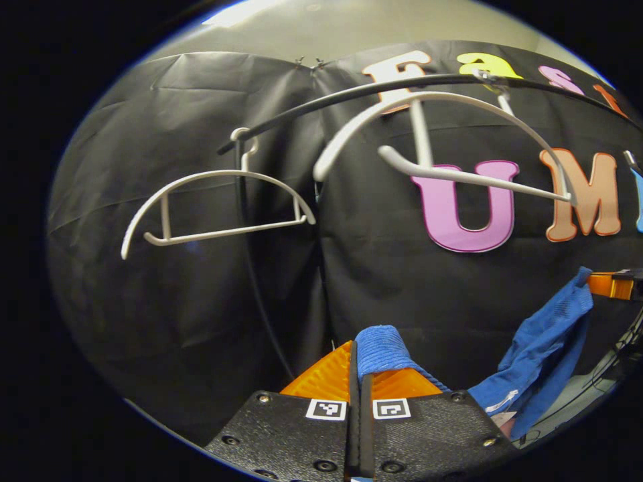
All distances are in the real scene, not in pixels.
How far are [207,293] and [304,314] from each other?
0.369 m

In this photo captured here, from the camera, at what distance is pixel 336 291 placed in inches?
30.87

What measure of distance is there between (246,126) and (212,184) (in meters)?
0.248

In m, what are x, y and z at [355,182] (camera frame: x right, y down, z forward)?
(0.112, -0.227, 0.696)

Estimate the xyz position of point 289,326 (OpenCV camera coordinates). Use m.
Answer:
(-0.115, 0.309, 0.639)

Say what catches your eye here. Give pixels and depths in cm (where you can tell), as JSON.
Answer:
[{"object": "bare white hanger", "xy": [441, 134]}, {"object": "blue garment", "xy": [542, 348]}, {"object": "black rail", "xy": [347, 95], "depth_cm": 20.6}]

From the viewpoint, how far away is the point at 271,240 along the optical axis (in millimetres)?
612

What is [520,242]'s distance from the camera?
370 millimetres

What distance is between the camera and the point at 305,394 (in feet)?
0.235

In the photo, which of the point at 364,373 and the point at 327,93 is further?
the point at 327,93

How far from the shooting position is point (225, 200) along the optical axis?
0.470 metres

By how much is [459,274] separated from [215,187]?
2.239 feet

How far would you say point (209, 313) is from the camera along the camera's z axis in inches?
16.42

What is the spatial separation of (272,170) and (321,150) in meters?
0.264

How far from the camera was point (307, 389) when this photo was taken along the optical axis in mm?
76

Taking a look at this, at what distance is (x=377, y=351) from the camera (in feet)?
0.347

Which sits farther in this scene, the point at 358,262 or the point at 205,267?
the point at 358,262

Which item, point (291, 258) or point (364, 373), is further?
point (291, 258)
